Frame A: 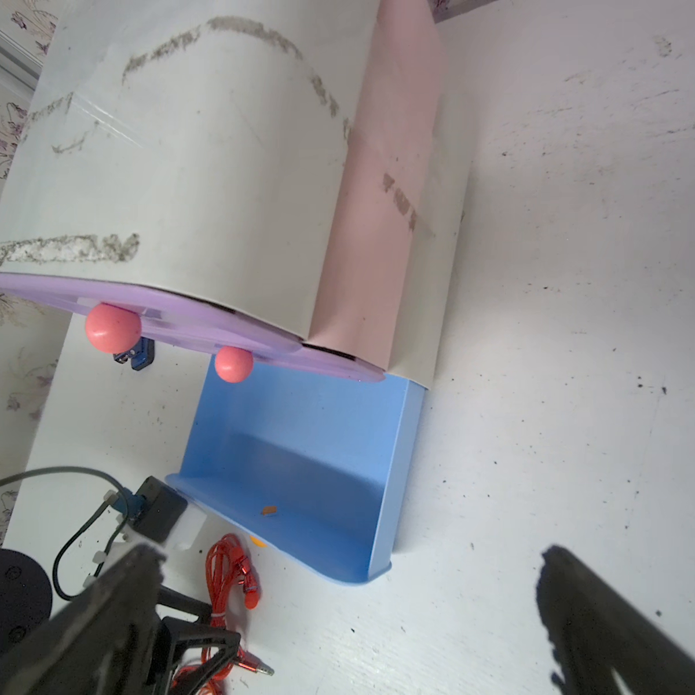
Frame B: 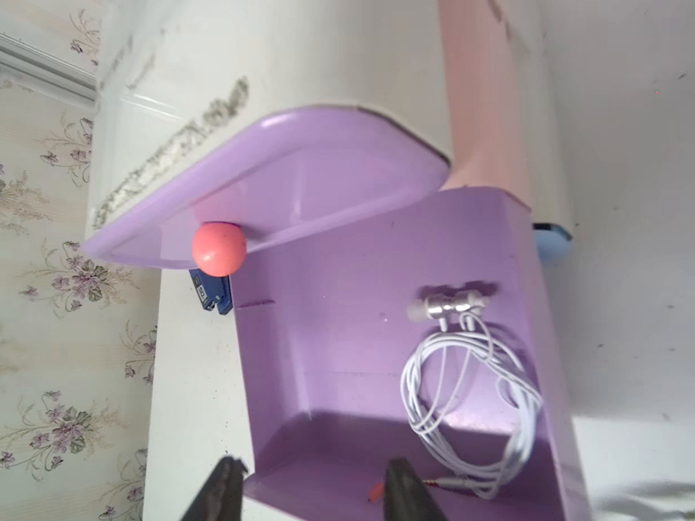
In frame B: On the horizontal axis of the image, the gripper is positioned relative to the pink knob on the right.
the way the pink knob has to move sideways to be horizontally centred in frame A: right.
